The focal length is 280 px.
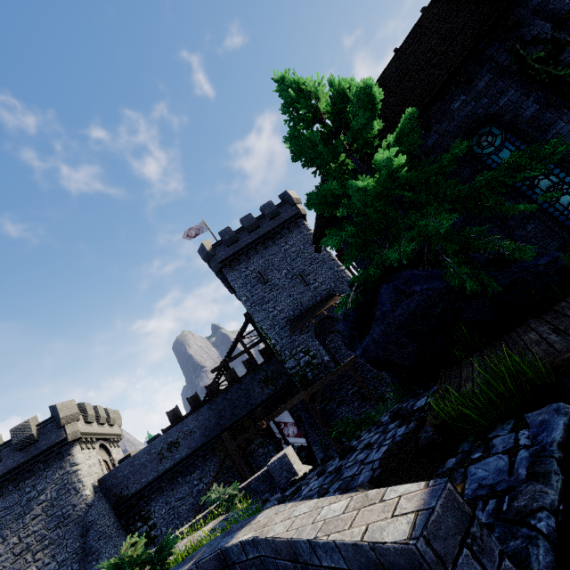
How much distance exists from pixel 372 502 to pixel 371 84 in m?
7.93

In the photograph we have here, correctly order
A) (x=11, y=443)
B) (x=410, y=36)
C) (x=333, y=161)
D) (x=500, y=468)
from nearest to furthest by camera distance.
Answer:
(x=500, y=468), (x=333, y=161), (x=410, y=36), (x=11, y=443)

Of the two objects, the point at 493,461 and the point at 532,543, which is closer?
the point at 532,543

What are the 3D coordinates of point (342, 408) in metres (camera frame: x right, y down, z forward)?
(4.53, 9.73, 22.48)

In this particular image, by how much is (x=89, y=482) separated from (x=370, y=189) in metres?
29.3

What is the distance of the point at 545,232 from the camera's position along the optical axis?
24.9 feet

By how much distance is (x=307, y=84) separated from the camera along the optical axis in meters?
8.06

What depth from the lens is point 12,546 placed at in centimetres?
1977

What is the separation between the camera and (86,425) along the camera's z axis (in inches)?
998

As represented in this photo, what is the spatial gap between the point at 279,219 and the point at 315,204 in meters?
21.8

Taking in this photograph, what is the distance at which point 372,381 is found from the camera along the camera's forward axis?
23.0m

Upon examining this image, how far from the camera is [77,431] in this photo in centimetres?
2323

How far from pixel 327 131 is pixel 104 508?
29.1m

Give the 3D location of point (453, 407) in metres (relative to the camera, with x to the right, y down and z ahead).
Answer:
(2.18, 1.58, 3.68)

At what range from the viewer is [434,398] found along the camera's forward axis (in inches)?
193

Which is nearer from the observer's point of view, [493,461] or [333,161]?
[493,461]

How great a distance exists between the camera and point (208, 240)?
29.0 metres

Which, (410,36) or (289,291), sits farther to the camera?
(289,291)

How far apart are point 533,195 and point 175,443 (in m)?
28.0

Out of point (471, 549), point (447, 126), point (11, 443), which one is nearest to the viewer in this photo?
point (471, 549)

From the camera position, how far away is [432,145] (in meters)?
8.96

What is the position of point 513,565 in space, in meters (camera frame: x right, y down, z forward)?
(1.13, 1.39, 1.41)

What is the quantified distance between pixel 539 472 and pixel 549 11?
1047 cm
